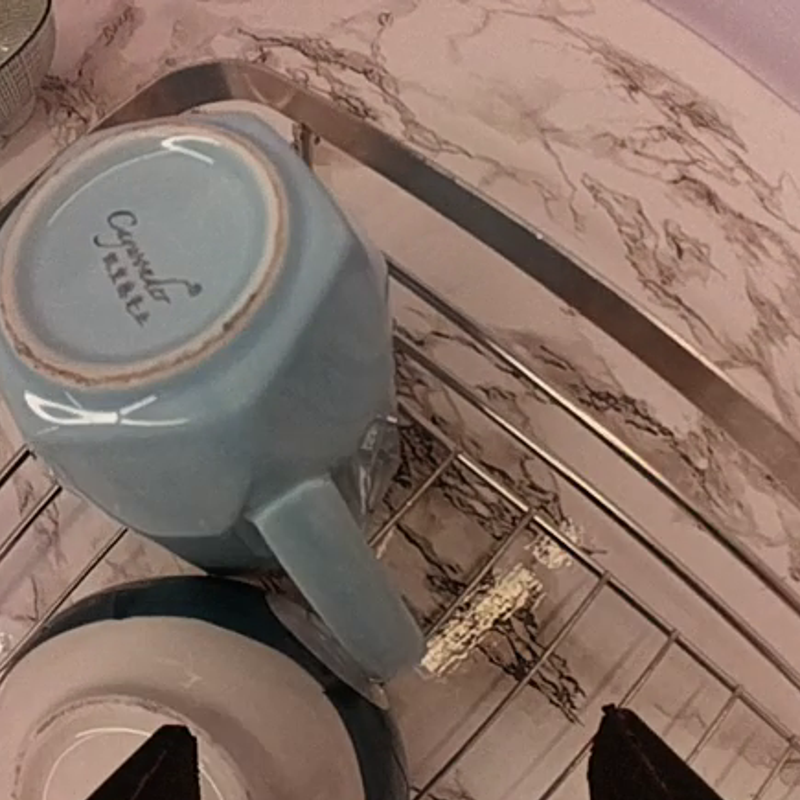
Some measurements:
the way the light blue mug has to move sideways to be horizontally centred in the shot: right.
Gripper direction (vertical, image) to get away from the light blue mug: down.
